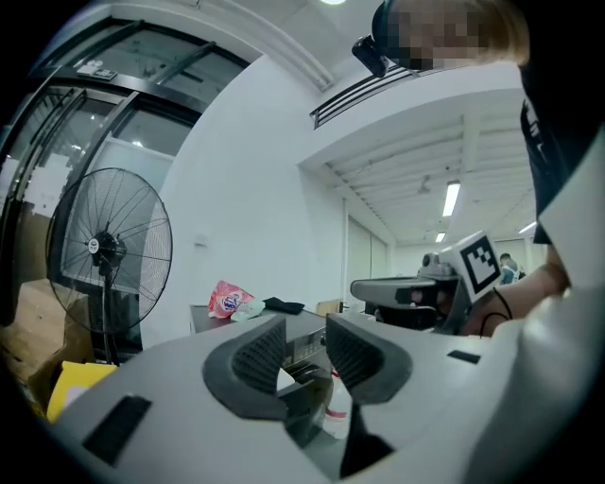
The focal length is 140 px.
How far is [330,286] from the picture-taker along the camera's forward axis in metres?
1.962

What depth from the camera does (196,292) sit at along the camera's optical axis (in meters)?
0.845

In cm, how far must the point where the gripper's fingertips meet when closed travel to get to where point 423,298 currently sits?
11.0

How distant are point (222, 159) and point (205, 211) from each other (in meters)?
0.493

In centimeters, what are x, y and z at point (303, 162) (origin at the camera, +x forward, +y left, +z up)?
(167.3, 0.2, 101.6)

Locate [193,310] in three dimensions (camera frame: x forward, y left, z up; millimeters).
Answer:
(542, 530, -330)

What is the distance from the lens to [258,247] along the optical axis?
124.2 cm

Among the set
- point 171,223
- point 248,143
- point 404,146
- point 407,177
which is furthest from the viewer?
point 407,177

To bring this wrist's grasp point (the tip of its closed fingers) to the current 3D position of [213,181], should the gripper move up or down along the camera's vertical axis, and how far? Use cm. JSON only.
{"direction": "up", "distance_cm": 53.5}

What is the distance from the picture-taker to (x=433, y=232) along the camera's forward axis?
3.539 metres

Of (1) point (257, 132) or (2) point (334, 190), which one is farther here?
(2) point (334, 190)

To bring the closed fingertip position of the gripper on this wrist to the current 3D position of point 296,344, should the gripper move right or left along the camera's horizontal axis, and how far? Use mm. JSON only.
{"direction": "left", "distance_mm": 36}

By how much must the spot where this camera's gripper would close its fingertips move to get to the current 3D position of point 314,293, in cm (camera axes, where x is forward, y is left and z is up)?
(160.4, -12.0, -59.5)

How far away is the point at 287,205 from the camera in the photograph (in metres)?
1.525

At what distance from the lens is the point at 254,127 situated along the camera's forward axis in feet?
4.112

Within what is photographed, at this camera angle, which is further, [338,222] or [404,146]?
[338,222]

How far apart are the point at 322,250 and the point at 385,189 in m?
1.716

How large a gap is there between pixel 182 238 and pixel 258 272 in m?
0.665

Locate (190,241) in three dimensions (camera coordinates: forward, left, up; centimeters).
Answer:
(85.4, 80.5, 0.2)

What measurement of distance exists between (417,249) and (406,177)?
3.367m

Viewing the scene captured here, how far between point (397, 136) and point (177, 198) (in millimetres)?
2287

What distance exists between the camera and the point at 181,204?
81.8 cm

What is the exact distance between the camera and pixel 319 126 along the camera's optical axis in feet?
6.119

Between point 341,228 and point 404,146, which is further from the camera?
point 341,228

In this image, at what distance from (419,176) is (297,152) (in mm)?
1947

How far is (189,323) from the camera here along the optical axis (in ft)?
2.528

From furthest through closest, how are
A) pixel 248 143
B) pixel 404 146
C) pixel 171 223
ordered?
pixel 404 146, pixel 248 143, pixel 171 223
